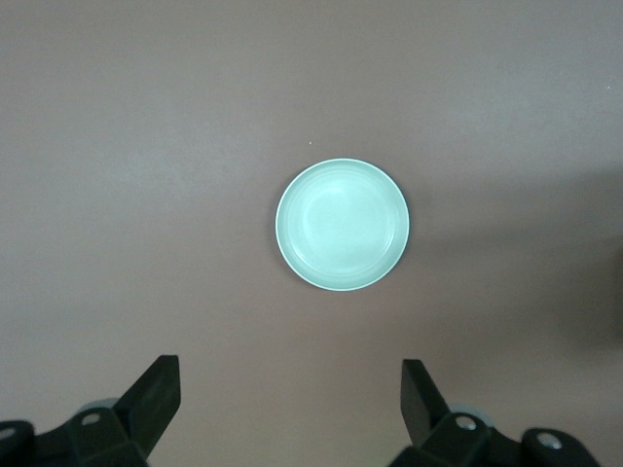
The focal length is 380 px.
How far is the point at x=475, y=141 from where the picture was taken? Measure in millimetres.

Approx. 514 mm.

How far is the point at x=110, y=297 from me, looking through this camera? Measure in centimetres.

Approx. 56.8 cm.

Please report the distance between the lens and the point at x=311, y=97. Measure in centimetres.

Approx. 51.5 cm.

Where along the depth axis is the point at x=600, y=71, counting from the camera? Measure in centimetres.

Approx. 49.6 cm.

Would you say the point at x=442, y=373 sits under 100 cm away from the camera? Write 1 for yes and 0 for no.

1

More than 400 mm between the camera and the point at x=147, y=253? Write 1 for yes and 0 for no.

1

